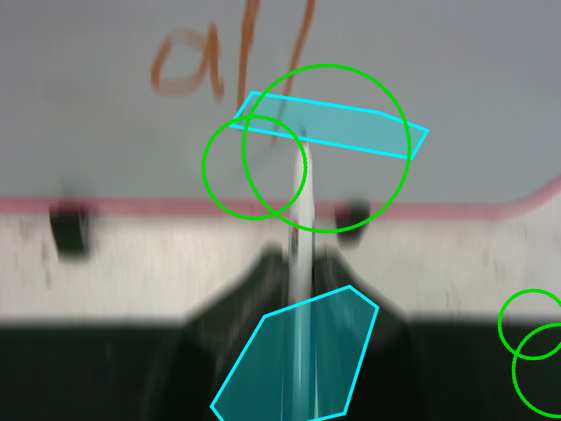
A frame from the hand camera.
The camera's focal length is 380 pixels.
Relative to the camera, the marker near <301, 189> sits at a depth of fifteen centimetres.
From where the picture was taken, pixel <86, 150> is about seventeen centimetres away.
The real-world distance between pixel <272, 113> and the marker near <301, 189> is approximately four centimetres.
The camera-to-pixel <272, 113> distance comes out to sixteen centimetres.
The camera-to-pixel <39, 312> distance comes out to twenty-one centimetres.
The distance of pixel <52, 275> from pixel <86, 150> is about eight centimetres.
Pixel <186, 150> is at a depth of eighteen centimetres.
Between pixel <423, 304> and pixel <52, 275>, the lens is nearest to pixel <52, 275>.
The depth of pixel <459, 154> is nineteen centimetres.
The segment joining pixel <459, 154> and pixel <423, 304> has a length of eleven centimetres.
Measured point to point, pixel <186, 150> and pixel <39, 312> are twelve centimetres apart.
